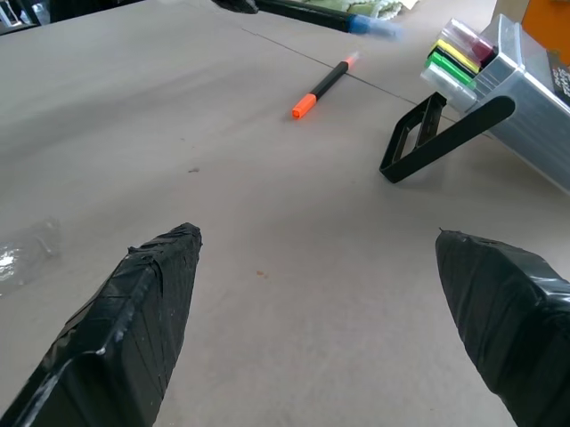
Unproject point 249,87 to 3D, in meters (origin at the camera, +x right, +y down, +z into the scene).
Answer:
(-0.034, -0.139, 0.387)

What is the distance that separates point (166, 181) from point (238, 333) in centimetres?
15.2

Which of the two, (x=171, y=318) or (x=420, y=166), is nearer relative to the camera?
(x=171, y=318)

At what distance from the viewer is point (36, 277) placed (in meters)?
0.231

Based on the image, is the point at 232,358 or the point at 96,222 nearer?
the point at 232,358

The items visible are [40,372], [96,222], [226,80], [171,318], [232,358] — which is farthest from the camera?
[226,80]

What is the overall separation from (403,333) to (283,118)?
8.93 inches

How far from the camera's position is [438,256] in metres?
0.101

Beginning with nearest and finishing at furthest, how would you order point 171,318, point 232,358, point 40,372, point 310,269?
1. point 40,372
2. point 171,318
3. point 232,358
4. point 310,269

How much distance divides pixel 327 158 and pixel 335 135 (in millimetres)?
34

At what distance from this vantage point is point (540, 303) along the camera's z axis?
0.062 metres

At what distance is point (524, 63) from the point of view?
187mm

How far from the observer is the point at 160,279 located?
7.3cm

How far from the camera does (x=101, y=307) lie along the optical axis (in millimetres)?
60

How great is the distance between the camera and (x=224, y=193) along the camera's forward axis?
27.1cm

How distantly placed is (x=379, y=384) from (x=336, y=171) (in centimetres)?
16.0

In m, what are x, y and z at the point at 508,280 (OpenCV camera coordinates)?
(0.046, 0.014, 0.070)

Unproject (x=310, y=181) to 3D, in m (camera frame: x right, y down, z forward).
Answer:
(0.023, -0.024, 0.271)

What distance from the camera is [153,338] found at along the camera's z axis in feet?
0.224

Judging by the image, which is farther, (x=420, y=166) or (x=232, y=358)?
(x=420, y=166)

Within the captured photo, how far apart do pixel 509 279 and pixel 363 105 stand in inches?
11.78

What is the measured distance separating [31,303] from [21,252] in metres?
0.049

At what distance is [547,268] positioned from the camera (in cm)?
6.9
